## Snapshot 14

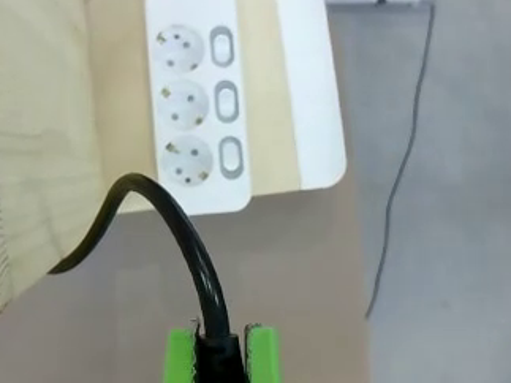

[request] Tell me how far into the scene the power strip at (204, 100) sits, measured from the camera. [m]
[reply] The power strip at (204, 100) sits about 0.416 metres away.
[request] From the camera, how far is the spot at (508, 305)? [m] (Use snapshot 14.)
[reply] 1.550 metres.
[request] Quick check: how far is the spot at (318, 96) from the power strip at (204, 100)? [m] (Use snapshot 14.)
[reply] 0.103 metres
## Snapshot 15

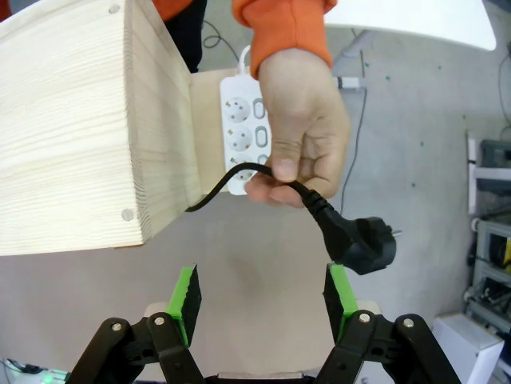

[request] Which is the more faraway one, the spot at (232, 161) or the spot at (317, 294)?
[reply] That would be the spot at (317, 294).
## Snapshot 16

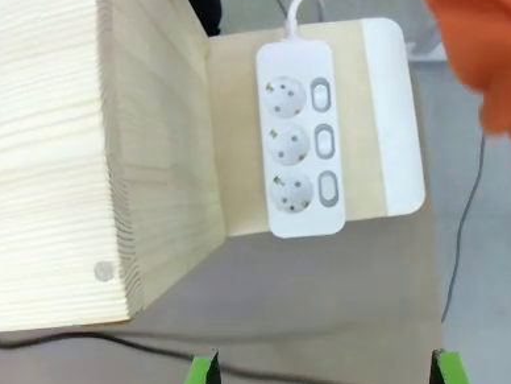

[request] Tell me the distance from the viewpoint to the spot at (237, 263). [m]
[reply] Looks like 0.511 metres.
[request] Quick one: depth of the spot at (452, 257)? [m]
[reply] 1.392 metres from the camera.
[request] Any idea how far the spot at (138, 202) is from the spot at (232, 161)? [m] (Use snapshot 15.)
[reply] Somewhere around 0.254 metres.
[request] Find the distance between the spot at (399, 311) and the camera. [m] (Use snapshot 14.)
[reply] The camera is 1.510 metres from the spot at (399, 311).
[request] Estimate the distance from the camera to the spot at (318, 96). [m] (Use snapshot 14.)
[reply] About 0.466 metres.
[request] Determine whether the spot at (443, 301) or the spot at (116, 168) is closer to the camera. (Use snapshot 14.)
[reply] It looks like the spot at (116, 168) is nearer.
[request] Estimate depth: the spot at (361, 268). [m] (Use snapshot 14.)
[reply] Looks like 0.534 metres.
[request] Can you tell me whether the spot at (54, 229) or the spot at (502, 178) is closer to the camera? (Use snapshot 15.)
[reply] I'd say the spot at (54, 229).
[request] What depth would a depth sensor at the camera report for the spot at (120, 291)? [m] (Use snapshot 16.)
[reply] It's about 0.172 metres away.
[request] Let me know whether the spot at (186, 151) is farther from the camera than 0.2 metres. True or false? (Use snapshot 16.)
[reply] true
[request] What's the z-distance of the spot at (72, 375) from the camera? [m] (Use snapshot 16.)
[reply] The camera is 0.526 metres from the spot at (72, 375).
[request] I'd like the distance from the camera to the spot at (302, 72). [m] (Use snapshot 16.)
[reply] The spot at (302, 72) sits about 0.416 metres away.
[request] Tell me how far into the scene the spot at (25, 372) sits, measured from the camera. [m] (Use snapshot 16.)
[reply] 0.530 metres from the camera.
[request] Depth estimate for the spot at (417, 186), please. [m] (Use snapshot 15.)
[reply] The spot at (417, 186) sits about 1.483 metres away.
